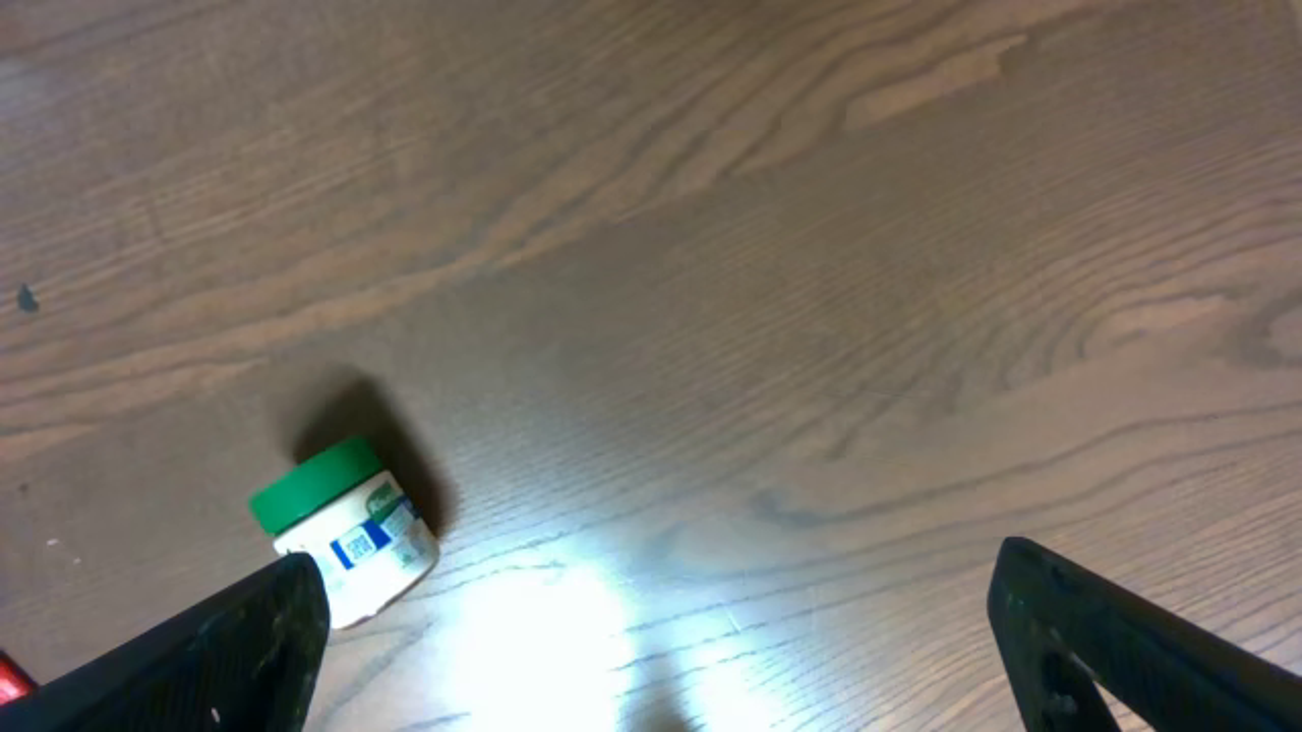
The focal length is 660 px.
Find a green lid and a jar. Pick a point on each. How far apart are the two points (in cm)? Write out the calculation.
Green lid: pixel (340, 466), depth ≈ 33.9 cm
Jar: pixel (336, 515), depth ≈ 32.2 cm
Difference in the image plane ≈ 2.2 cm
Depth difference = 33.9 − 32.2 = 1.7 cm
Distance = √(difference in the image plane² + depth difference²) = √(2.2² + 1.7²) = 2.8 cm
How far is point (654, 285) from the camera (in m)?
0.389
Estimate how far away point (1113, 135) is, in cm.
39.5
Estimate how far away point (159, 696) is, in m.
0.065
